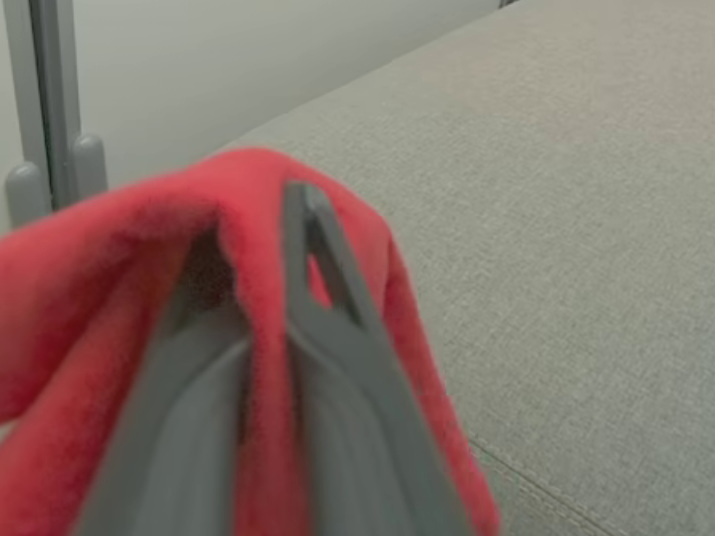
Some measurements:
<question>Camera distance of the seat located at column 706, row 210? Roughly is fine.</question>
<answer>approximately 55 centimetres</answer>
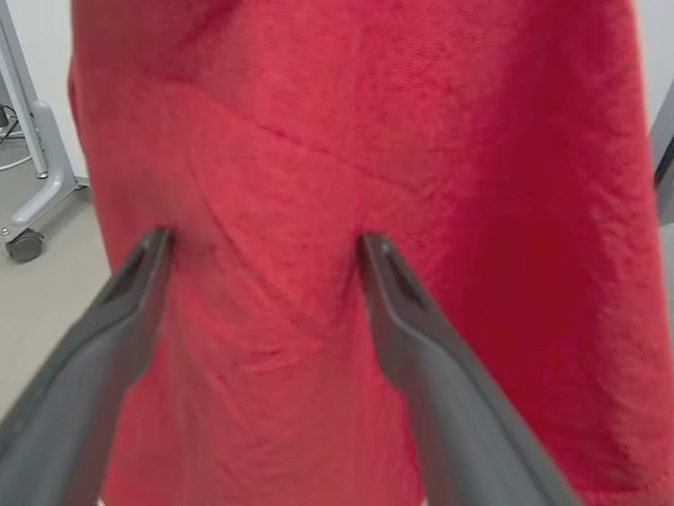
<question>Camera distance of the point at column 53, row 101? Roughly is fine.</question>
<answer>approximately 77 centimetres</answer>
